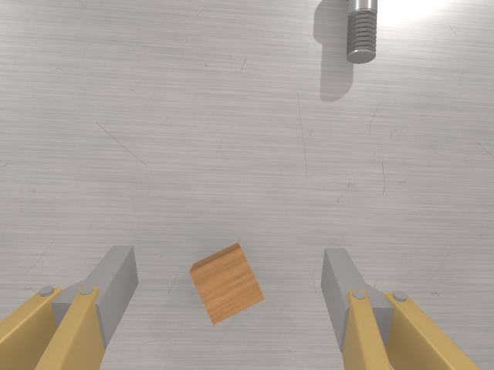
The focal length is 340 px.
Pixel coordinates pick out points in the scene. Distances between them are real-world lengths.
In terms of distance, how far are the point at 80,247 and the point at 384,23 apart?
0.708 ft

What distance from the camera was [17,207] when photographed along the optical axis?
0.578ft

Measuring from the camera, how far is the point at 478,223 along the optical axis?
0.646ft

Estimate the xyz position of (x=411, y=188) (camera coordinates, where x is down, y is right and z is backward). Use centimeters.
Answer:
(0.2, 9.5, -19.5)

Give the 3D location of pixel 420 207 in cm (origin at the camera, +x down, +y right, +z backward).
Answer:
(1.3, 10.0, -19.5)

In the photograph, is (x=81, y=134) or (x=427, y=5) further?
(x=427, y=5)

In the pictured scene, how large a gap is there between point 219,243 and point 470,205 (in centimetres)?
14.8

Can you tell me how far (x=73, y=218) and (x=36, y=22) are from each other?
0.361 feet

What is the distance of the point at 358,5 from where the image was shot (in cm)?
18.2

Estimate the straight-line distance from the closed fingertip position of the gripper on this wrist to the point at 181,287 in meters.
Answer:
0.035

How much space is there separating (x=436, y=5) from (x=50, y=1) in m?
0.226

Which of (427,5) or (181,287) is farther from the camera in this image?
(427,5)

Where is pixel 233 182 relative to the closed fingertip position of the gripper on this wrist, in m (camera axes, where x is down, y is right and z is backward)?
(-0.041, 0.001, -0.024)

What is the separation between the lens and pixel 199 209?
0.604 ft

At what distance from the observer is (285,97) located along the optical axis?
0.193 meters

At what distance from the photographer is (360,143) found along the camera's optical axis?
19.5 centimetres

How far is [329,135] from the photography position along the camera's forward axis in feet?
0.635

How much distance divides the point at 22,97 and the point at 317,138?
163mm

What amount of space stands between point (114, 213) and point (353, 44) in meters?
0.158

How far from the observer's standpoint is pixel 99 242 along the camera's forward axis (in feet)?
0.585

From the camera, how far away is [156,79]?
7.40 inches

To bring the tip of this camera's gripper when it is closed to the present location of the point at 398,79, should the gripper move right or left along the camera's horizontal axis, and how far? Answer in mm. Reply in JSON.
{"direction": "right", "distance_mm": 98}

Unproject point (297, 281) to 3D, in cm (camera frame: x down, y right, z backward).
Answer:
(5.3, 2.7, -18.5)
